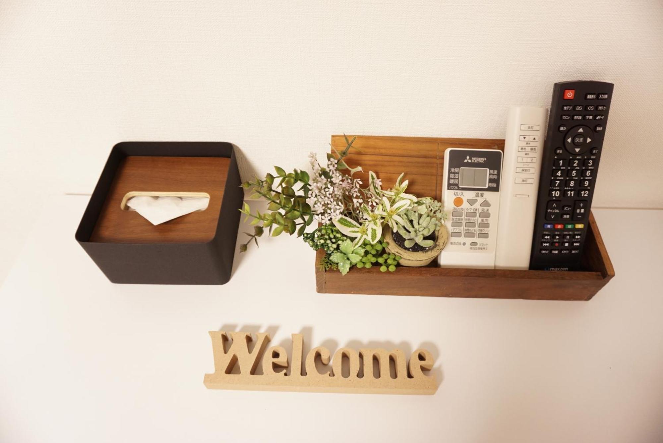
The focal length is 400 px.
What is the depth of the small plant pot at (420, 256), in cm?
62.7
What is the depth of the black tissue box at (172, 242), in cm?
69.2
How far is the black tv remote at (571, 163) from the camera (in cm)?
62.4
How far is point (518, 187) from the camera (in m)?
0.64
